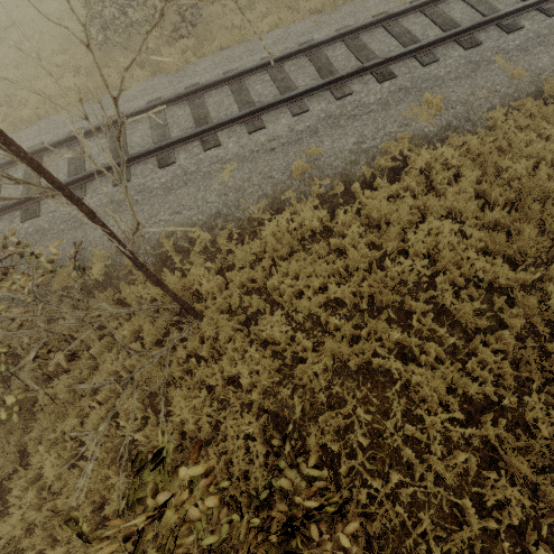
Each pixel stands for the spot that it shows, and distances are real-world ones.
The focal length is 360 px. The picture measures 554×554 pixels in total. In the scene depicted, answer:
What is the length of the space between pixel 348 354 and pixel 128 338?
3870mm

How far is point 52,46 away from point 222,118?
811 centimetres

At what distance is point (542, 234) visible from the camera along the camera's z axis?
18.8 ft

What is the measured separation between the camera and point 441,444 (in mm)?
5054

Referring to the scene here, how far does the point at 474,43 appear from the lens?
7.29 m

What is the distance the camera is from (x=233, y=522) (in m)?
3.47

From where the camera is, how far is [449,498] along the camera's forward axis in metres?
4.63

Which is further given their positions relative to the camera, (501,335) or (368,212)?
(368,212)

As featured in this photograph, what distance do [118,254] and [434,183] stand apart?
6371 mm

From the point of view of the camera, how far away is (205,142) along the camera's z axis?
7706 millimetres

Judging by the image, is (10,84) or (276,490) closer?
(276,490)

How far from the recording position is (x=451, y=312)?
575 cm

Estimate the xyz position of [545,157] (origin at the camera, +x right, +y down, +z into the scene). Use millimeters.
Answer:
(5030, -2240, 6252)

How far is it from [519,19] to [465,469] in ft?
30.5

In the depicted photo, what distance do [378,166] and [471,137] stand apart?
1.93 meters

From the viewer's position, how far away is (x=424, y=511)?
4.80 metres

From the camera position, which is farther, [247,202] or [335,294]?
[247,202]

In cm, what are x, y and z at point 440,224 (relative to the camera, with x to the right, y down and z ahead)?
(273, -88, 578)

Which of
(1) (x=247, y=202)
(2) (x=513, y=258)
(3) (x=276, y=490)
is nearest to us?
(3) (x=276, y=490)

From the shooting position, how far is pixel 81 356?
6.54 metres

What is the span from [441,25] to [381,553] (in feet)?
33.5

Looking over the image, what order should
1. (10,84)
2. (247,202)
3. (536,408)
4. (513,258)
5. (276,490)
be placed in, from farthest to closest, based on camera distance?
(10,84)
(247,202)
(513,258)
(276,490)
(536,408)

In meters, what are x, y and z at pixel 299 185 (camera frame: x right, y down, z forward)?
(0.48, -1.86, 7.07)
